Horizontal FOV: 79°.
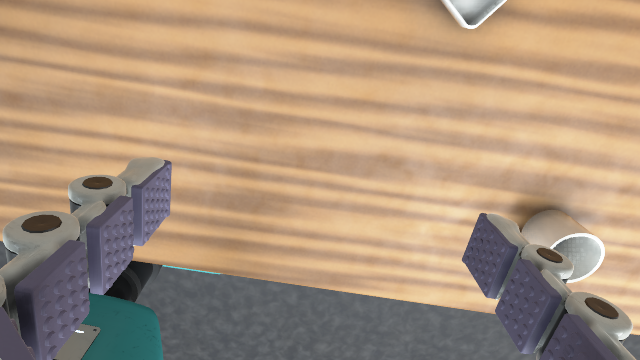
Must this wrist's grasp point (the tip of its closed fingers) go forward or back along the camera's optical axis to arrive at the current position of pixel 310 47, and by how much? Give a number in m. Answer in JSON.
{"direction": "forward", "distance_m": 0.269}

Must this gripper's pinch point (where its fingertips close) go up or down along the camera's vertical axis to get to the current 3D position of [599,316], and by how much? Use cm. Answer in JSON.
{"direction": "down", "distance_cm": 2.2}

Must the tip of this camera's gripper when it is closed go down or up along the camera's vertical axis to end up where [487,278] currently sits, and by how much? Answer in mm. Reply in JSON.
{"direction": "down", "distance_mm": 22}

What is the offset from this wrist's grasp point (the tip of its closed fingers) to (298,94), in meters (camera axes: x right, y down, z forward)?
(-0.026, -0.109, 0.290)

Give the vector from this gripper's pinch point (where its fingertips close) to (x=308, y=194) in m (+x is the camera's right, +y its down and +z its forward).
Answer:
(-0.016, 0.006, 0.341)

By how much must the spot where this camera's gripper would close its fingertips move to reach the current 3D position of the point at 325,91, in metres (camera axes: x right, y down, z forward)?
(0.004, -0.112, 0.288)

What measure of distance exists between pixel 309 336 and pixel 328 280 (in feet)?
4.386

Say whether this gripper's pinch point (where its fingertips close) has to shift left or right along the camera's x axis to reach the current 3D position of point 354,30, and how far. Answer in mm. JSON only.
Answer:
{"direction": "right", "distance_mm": 35}

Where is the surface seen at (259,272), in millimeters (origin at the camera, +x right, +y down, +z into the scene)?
(-84, 129, 539)

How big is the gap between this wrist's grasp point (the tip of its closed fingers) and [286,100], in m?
0.313

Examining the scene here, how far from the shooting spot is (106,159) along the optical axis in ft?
1.545

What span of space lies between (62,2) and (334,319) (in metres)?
1.572

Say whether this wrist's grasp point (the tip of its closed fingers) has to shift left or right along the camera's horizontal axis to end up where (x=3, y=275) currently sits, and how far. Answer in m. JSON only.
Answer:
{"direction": "left", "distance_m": 0.066}

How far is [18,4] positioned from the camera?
401 mm

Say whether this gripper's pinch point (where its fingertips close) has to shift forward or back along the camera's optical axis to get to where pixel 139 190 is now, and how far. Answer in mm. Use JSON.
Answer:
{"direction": "back", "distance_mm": 30}

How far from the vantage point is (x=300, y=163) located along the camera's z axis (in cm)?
47.3

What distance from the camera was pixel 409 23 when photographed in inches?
16.08

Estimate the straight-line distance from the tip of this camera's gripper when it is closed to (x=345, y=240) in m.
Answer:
0.376

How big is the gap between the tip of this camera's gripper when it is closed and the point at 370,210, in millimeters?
357

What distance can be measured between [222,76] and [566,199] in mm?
448
